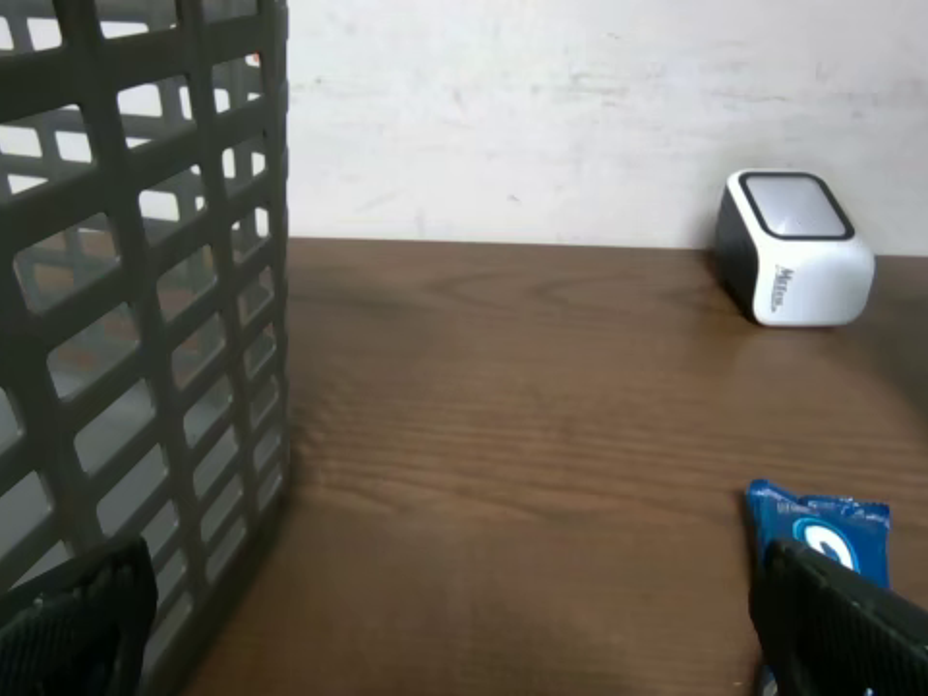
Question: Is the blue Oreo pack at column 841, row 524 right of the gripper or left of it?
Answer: Should be right.

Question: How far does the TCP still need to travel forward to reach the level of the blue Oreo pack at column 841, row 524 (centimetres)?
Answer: I'd say 14.9 cm.

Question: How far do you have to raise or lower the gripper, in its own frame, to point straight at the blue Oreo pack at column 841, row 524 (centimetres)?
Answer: You'd move 12.4 cm down.

